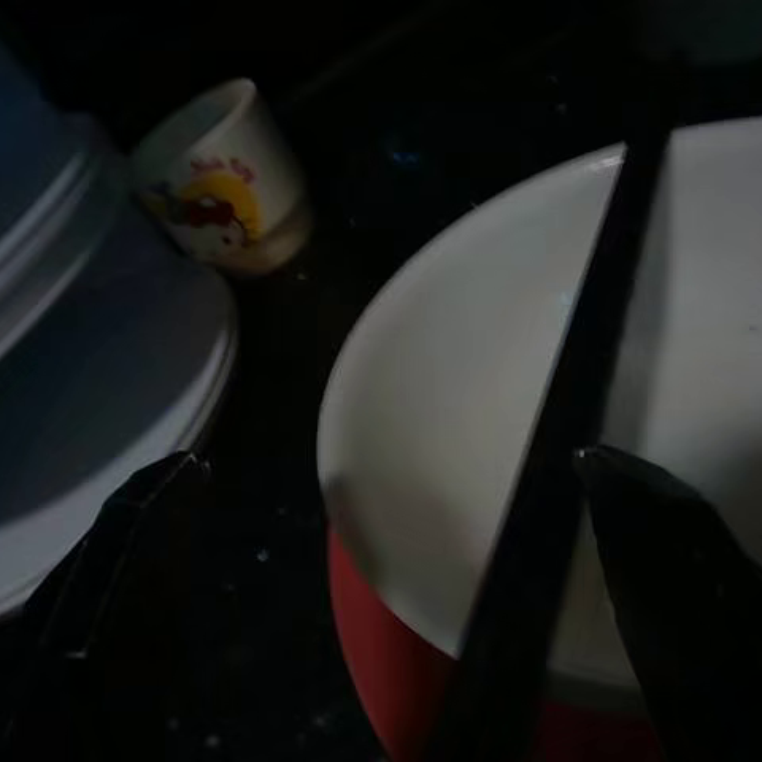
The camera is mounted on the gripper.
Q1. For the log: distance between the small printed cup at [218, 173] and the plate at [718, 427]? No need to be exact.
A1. About 25 cm.

